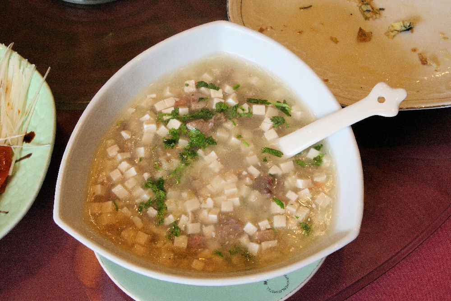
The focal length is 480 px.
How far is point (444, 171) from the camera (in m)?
0.40
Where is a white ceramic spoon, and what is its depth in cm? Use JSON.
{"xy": [344, 118], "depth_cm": 32.2}
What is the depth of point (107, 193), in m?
0.33
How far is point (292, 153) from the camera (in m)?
0.34
